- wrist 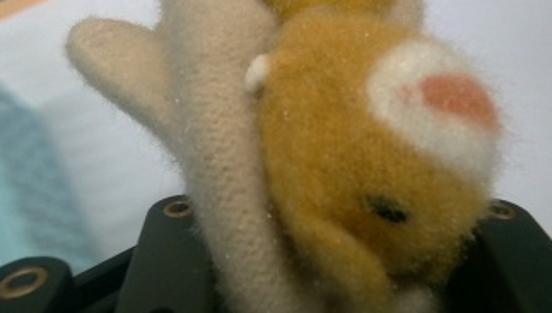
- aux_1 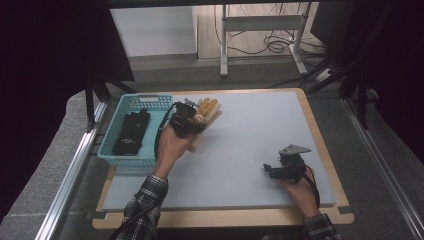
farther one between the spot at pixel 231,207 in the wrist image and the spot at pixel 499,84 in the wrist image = the spot at pixel 499,84 in the wrist image
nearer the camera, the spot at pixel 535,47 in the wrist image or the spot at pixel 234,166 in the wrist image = the spot at pixel 234,166 in the wrist image
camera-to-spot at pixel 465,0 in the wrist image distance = 29 cm
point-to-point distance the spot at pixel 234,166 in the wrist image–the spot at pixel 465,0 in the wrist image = 30 cm
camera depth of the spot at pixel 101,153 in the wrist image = 25 cm
